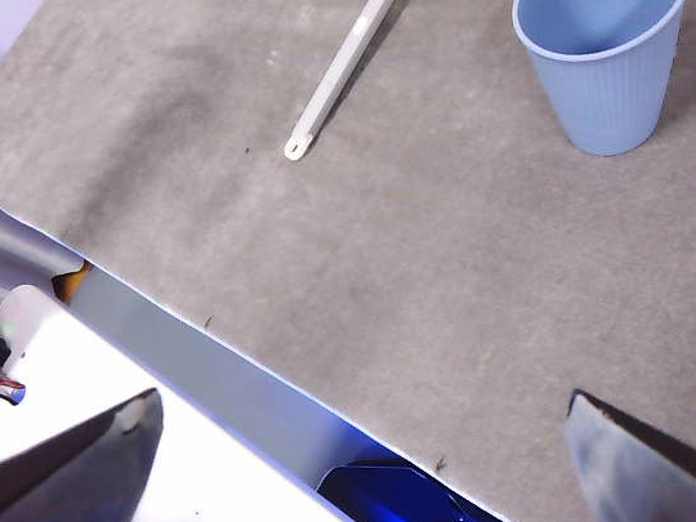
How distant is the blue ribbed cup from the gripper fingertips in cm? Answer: 32 cm
